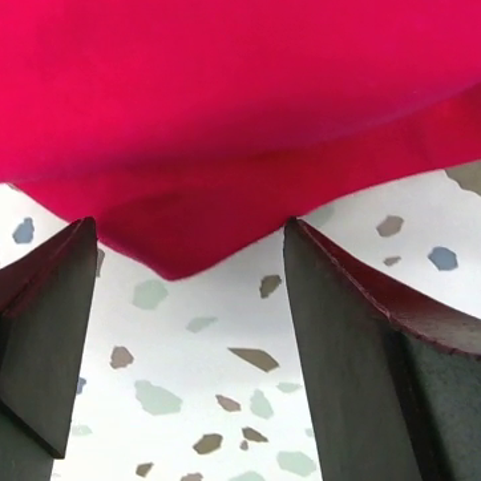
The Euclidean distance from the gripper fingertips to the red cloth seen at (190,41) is 53 mm.
